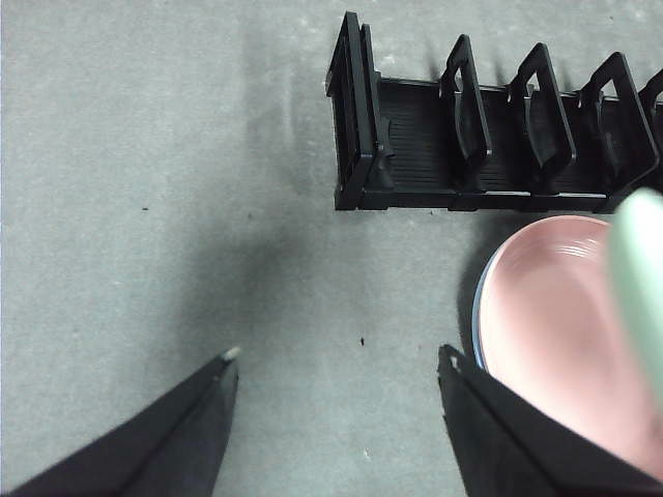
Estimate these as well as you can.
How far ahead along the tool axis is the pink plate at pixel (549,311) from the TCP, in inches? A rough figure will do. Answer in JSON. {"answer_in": 9}
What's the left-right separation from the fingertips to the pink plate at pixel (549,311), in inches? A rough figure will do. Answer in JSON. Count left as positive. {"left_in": -6}
